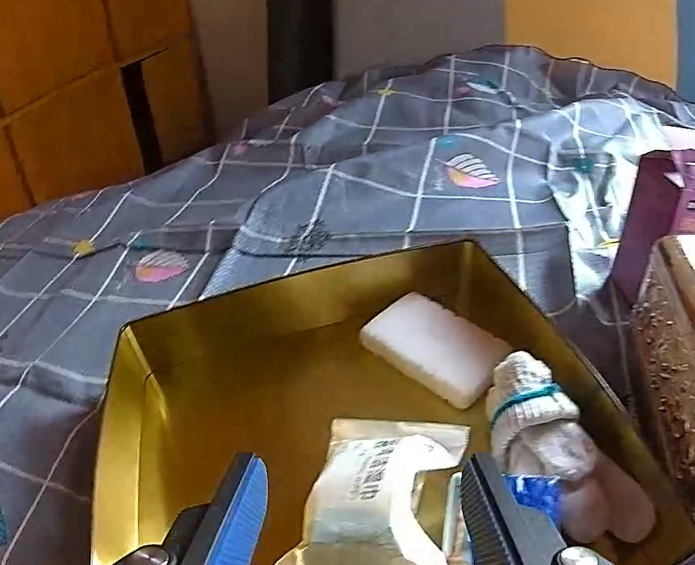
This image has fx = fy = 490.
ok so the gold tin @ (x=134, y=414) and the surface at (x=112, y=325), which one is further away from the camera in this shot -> the surface at (x=112, y=325)
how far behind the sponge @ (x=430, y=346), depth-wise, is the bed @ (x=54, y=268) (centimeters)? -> 21 centimeters
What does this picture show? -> A two-fingered gripper is held over an open gold container with a few small items in it, on a patterned grey cover.
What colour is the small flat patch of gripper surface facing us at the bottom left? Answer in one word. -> Blue
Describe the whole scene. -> An open gold box sits on a grey checked fabric, with a white block, a plastic packet and a bundle of pale cloth tied with a teal band inside it. Two dark gripper fingers reach in from the bottom of the view. Part of a purple object and a textured brownish object are at the right edge.
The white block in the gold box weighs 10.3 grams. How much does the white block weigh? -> 10.3 grams
